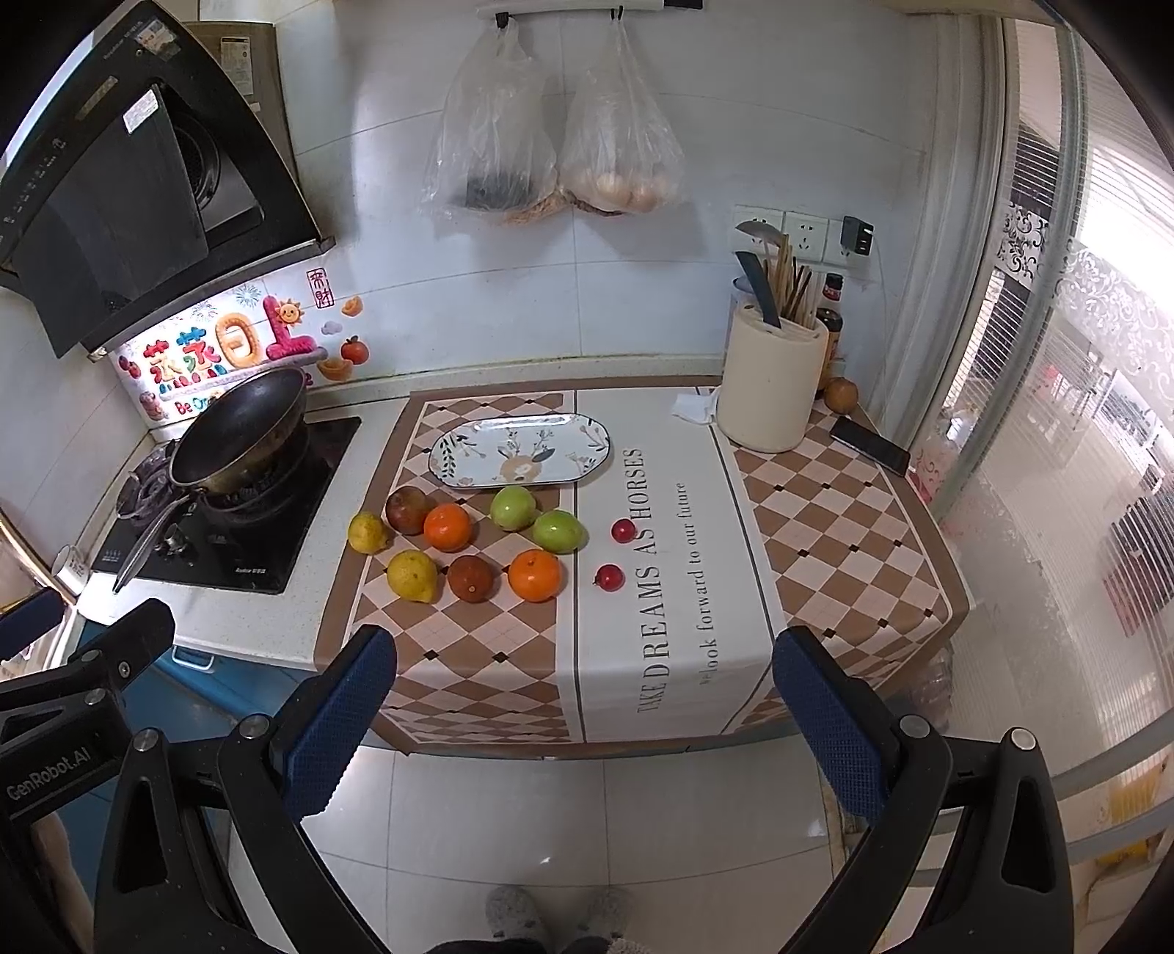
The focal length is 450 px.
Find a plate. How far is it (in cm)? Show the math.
Pixel: (588, 445)
Edge pixels: (428, 457), (610, 445)
Apparent span = √((610 − 428)² + (457 − 445)²) = 182 px
Real span ≈ 28.2 cm
Distance = focal length × real span / apparent span = 450 × 28.2 / 182 = 69.7 cm
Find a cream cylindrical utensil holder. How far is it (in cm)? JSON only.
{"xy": [771, 390], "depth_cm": 60.3}
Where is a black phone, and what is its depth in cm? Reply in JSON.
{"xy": [870, 445], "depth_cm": 67.4}
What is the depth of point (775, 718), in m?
0.636
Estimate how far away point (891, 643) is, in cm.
47.3
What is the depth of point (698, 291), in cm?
71.7
